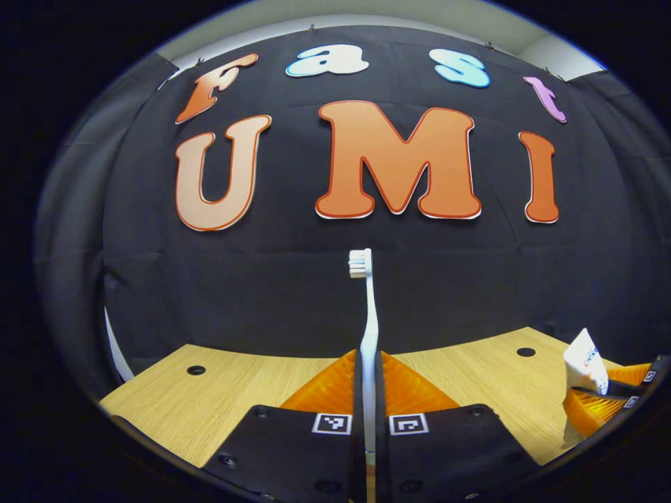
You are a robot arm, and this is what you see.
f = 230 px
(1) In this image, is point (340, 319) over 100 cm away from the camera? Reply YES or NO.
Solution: NO.
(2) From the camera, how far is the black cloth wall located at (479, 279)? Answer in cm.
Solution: 50.2
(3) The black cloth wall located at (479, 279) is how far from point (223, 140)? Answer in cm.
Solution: 80.7
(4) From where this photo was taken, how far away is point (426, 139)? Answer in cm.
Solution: 44.7
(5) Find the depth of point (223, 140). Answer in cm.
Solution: 47.2
